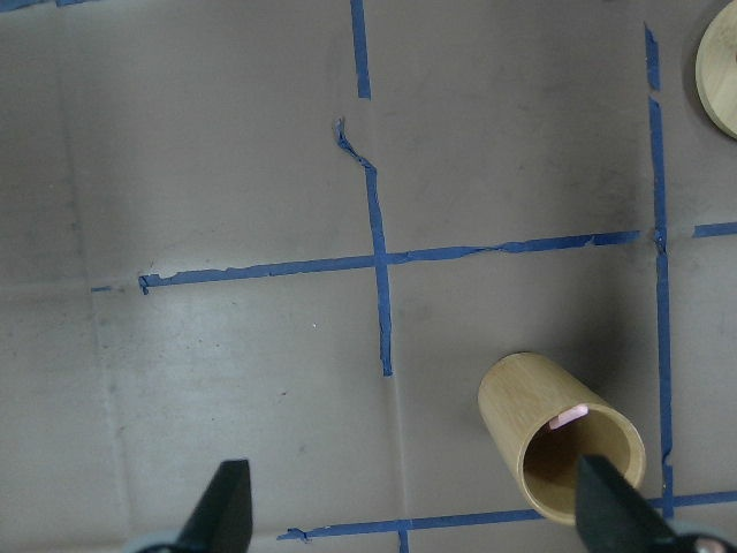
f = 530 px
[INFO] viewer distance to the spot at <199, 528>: 11.1 centimeters
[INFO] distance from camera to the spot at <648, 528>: 11.0 centimeters
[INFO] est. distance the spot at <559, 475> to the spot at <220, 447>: 28.2 centimeters
